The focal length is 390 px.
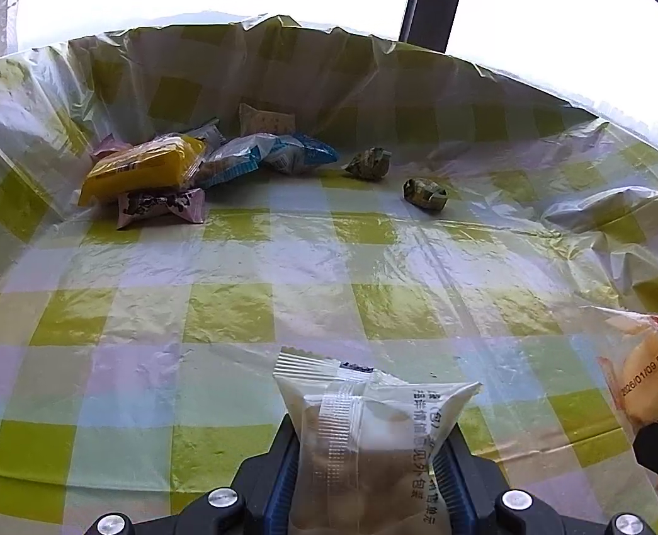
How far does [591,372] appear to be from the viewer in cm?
23.5

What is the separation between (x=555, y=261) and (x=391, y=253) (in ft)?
0.627

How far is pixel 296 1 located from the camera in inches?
21.25

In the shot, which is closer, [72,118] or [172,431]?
[172,431]

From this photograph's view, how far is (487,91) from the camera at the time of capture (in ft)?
1.580

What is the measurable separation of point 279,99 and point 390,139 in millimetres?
153

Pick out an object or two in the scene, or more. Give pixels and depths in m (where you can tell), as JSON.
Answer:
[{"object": "green-checked plastic cloth", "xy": [249, 300], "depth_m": 0.252}, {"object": "pink wrapper", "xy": [160, 205], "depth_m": 0.315}, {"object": "small clear pastry packet", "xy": [368, 445]}, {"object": "yellow pack", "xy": [141, 171], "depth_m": 0.308}]

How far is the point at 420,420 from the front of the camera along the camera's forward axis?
0.275 ft

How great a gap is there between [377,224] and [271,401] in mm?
214

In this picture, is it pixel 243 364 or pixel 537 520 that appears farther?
pixel 243 364

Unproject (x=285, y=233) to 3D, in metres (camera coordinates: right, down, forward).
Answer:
(-0.037, -0.029, 0.325)

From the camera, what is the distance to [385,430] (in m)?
0.083

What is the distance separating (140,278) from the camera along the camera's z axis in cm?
25.6

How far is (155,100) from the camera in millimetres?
410

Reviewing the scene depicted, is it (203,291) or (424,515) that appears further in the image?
(203,291)

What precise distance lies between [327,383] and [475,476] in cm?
4.7

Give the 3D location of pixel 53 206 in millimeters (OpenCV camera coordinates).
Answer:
(-260, -68, 296)

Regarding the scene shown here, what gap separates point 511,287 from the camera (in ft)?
1.014
